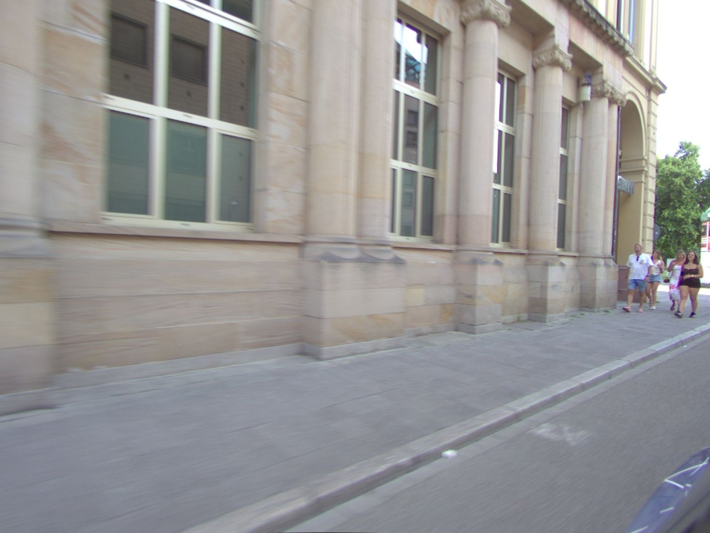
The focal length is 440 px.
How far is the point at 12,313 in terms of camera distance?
3357 millimetres

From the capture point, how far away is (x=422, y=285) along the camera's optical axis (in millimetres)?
7554

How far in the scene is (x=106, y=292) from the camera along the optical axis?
4.20m

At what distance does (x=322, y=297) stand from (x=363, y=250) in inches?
39.2

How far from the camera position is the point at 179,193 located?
5.09 m

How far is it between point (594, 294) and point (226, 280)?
10396 millimetres

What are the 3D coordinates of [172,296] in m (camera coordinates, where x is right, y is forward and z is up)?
(-1.97, 4.63, -0.31)

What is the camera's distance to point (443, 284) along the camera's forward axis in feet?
26.1

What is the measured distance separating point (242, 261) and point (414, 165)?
3.94m

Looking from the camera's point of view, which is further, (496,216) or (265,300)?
(496,216)

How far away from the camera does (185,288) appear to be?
476cm

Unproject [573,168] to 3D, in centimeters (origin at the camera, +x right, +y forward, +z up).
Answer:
(583, 1221, 254)

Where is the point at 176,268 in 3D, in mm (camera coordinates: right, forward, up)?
(-1969, 4735, -19)

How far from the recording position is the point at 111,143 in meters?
4.59

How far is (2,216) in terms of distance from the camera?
3.35m

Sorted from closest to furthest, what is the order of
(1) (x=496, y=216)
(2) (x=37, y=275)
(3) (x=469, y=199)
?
(2) (x=37, y=275), (3) (x=469, y=199), (1) (x=496, y=216)

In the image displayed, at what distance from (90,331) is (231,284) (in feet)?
5.11

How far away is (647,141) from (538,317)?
9002 mm

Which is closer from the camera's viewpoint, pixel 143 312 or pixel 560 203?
pixel 143 312

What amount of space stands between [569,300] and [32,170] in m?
11.6

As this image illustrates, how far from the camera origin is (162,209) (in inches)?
195

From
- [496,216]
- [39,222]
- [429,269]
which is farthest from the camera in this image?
[496,216]

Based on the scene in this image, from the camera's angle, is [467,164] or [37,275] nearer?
[37,275]
